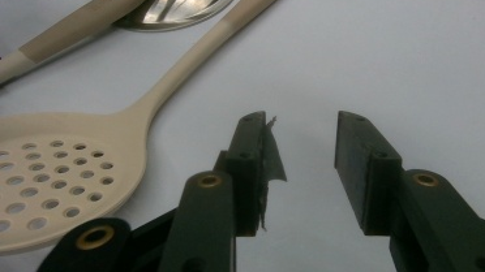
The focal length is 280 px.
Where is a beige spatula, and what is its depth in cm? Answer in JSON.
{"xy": [117, 1], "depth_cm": 24.5}
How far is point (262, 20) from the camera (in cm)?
26.0
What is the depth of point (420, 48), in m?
0.235
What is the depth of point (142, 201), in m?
0.169
